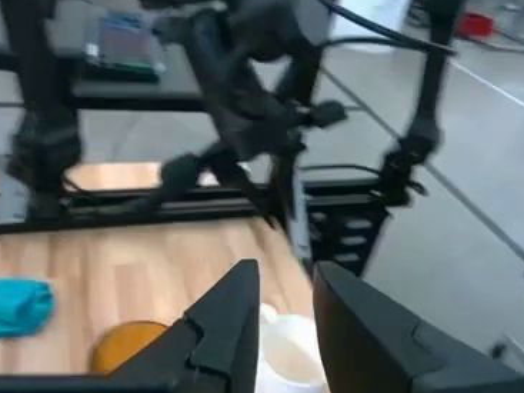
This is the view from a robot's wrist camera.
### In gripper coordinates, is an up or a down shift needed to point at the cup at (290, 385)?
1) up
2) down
2

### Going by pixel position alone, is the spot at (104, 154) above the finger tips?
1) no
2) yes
2

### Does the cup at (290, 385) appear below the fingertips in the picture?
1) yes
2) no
1

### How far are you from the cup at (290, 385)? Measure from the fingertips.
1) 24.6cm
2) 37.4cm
2

